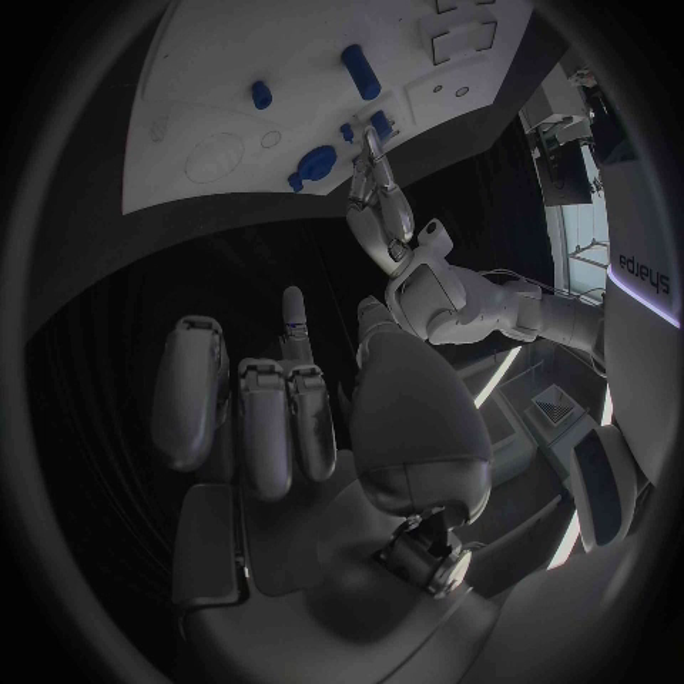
(1) How far is the point at 321,180 from me, looking through this camera, in cm?
Solution: Roughly 30.9 cm.
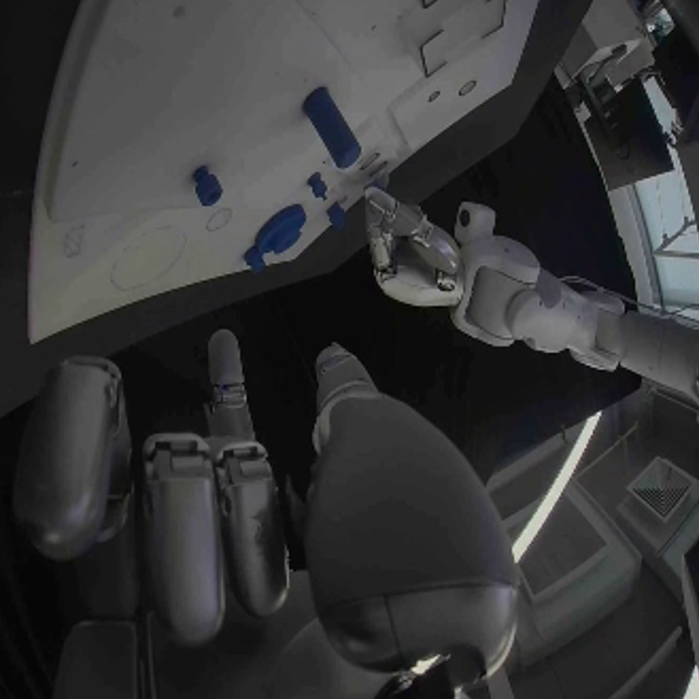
(2) How far is the point at 249,239 from me, looking through this camera, in cm?
Solution: Roughly 28.0 cm.
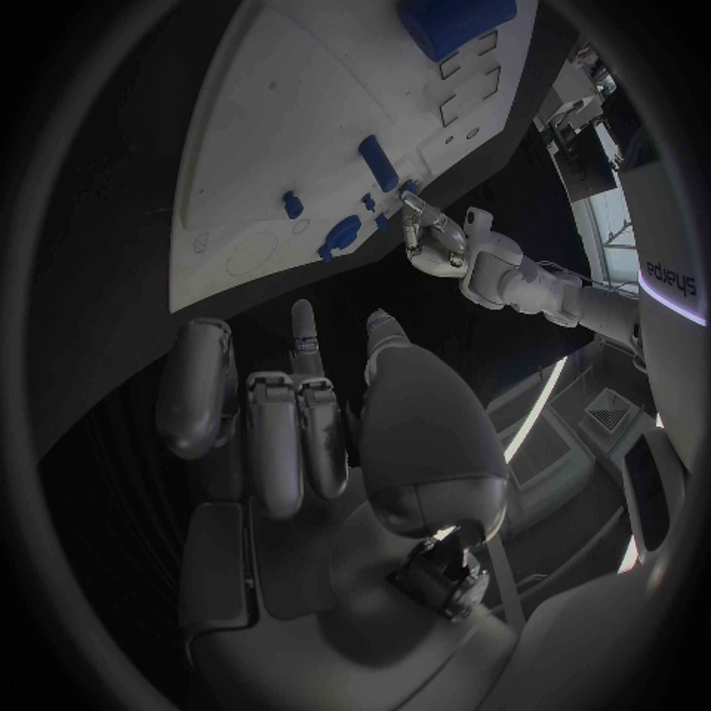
(3) How far is the point at 251,191 from me, looking through this camera, in cm?
Solution: Roughly 10.2 cm.
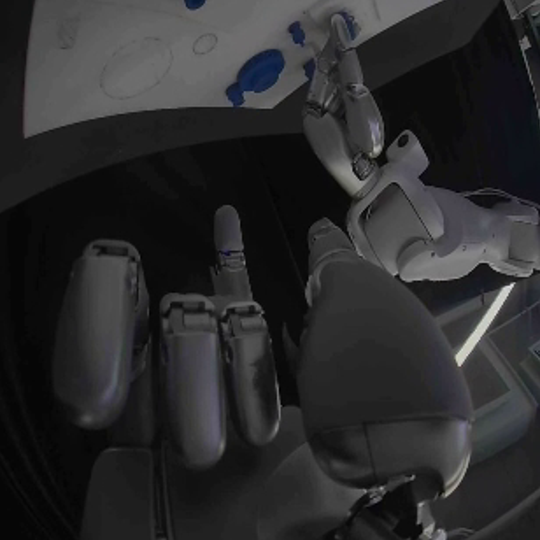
(4) How far is the point at 111,46 from me, looking through this camera, in cm?
Solution: Roughly 11.2 cm.
